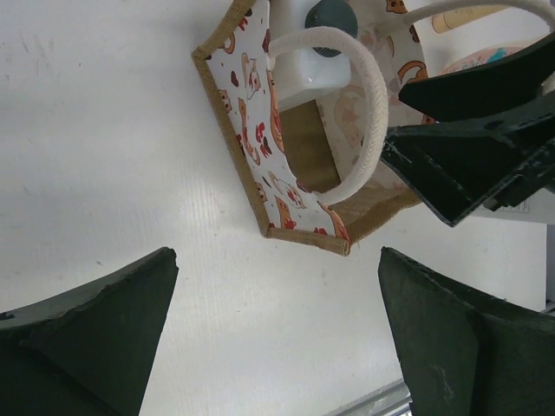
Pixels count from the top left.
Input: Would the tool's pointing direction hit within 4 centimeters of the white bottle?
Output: yep
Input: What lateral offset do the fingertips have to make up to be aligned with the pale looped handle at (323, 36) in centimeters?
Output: right by 2 centimeters
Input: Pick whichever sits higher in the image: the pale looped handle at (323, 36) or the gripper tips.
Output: the pale looped handle at (323, 36)
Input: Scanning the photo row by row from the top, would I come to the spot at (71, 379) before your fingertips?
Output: nope
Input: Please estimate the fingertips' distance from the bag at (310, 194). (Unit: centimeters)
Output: approx. 11 centimeters
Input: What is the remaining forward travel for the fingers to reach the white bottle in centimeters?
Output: approx. 14 centimeters
